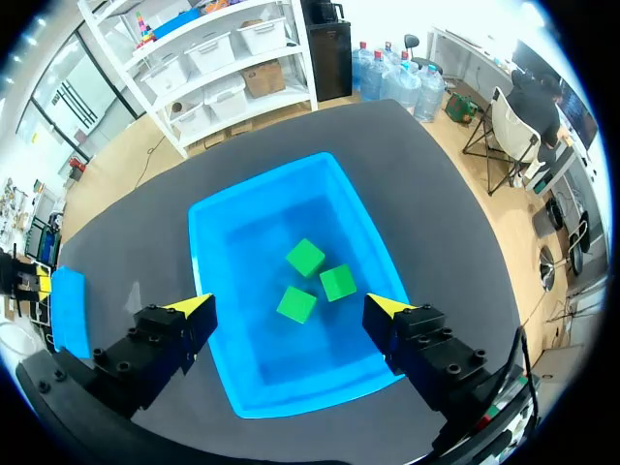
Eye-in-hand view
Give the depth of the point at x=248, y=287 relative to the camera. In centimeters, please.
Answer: 23.3 centimeters
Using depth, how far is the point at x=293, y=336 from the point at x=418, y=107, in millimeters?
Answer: 1530 millimeters
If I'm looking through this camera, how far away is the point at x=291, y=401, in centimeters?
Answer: 13.1 centimeters
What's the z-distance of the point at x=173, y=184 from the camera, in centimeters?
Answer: 33.7 centimeters
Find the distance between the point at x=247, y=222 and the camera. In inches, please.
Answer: 10.2 inches
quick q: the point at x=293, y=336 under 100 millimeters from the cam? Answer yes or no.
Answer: no
